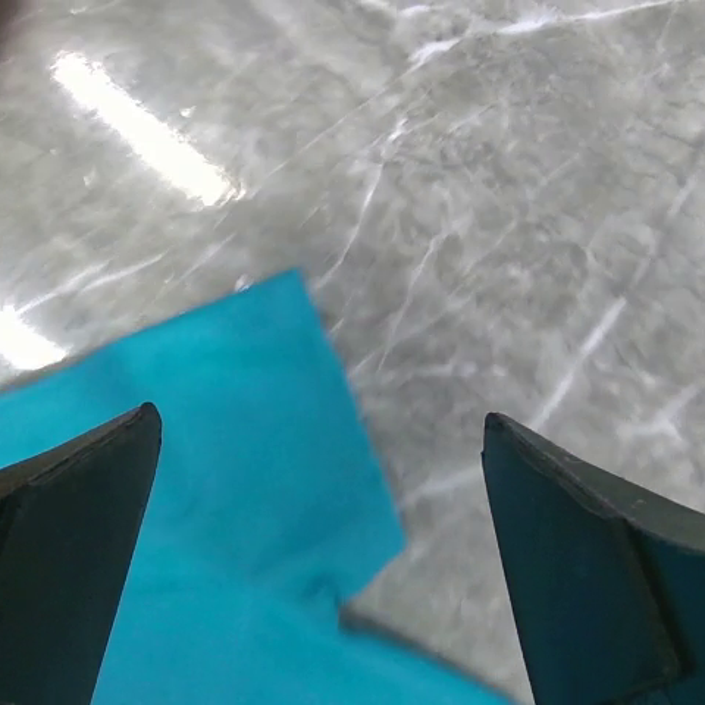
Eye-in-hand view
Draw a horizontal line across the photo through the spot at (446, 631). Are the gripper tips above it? Yes
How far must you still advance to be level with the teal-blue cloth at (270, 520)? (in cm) 2 cm
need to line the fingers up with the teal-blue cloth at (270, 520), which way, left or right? Left
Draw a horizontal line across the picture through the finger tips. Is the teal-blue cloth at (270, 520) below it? Yes
